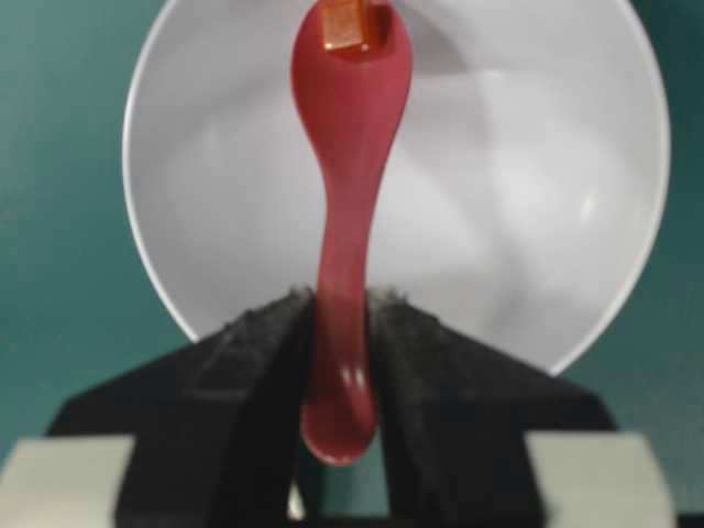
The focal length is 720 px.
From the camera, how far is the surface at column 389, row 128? Depth: 17.4 cm.
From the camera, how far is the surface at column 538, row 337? Depth: 20.4 cm.
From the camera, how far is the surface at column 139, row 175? Depth: 21.5 cm.
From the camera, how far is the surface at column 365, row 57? Depth: 17.9 cm.
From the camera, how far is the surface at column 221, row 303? Depth: 22.5 cm.
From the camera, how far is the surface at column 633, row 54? Depth: 17.6 cm.
